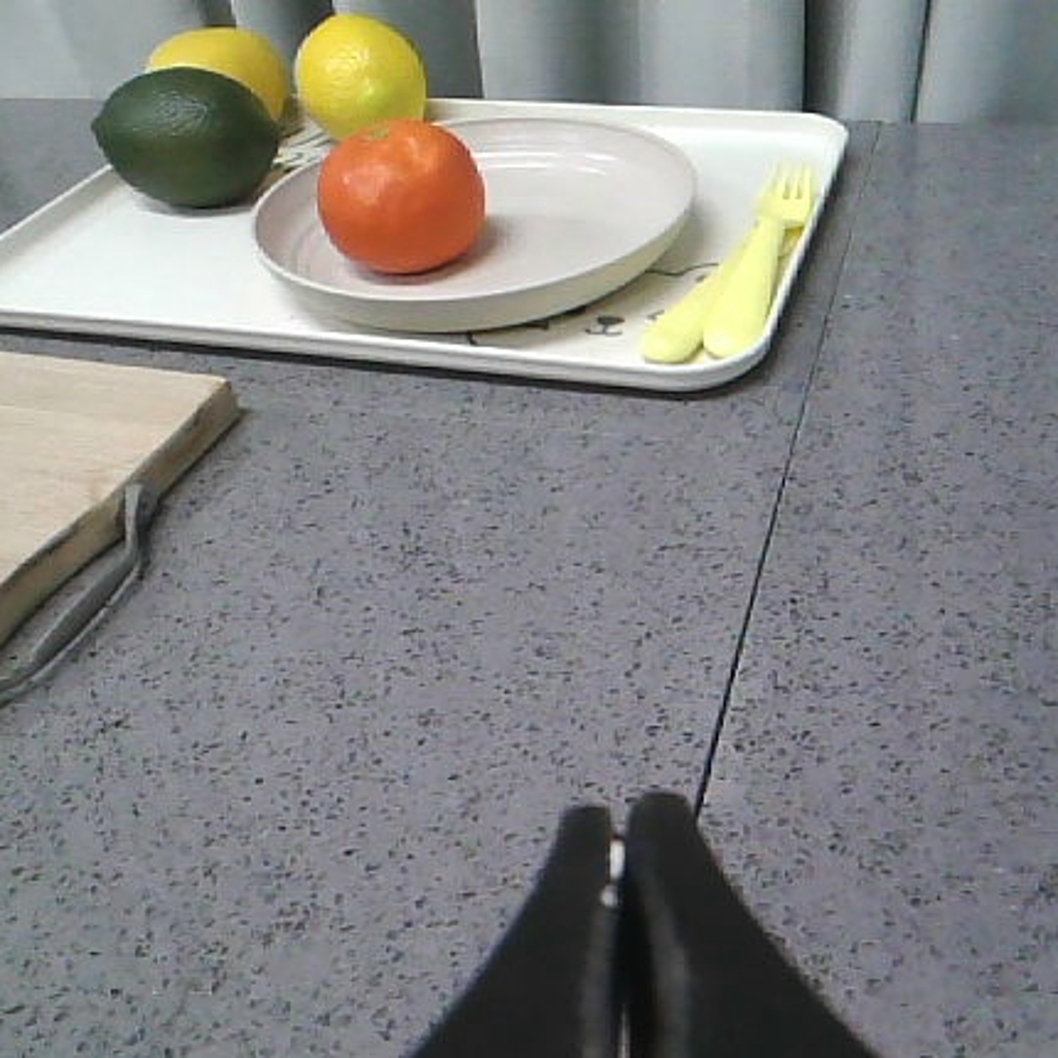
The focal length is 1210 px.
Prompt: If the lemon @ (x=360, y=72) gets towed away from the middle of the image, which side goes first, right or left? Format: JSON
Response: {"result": "left"}

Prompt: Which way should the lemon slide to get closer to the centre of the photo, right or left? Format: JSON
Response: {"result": "right"}

